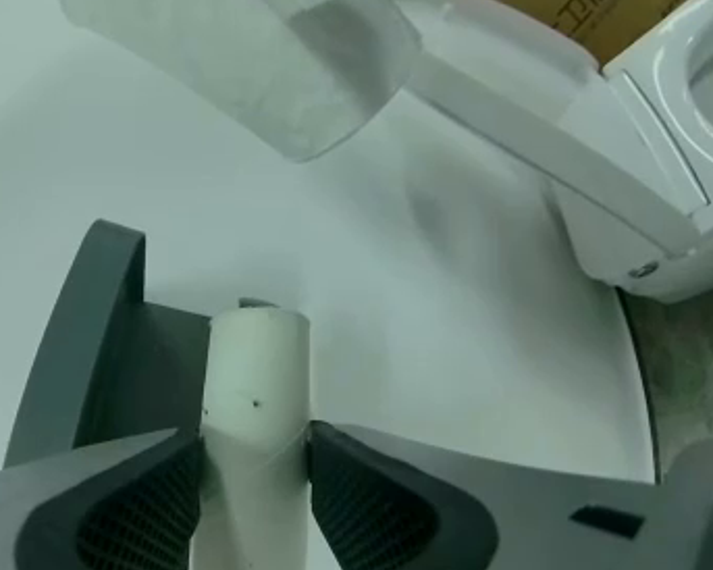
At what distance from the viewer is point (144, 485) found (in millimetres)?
54

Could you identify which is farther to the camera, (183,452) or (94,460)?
(183,452)

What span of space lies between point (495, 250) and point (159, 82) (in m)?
0.421

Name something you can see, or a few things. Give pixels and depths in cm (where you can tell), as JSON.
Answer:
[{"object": "dark grey holder", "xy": [92, 352]}, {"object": "empty cardboard core", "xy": [256, 373], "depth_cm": 9.4}]

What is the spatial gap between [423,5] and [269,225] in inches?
17.51

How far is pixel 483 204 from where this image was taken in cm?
38.8

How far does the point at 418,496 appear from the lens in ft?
0.191

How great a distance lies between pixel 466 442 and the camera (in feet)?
0.868

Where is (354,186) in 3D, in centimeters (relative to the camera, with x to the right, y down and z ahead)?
(0.1, -10.2, 32.4)

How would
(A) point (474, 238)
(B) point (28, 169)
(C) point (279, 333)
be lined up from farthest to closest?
(A) point (474, 238), (B) point (28, 169), (C) point (279, 333)

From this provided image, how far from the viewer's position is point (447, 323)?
30.3cm

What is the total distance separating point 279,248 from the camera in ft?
0.798

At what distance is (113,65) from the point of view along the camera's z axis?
22.7cm

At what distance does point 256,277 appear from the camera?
221 millimetres

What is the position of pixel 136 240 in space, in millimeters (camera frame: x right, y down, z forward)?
(-95, -20, 113)

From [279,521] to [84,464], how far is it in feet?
0.215

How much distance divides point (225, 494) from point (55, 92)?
359 mm

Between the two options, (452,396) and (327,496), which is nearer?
(327,496)
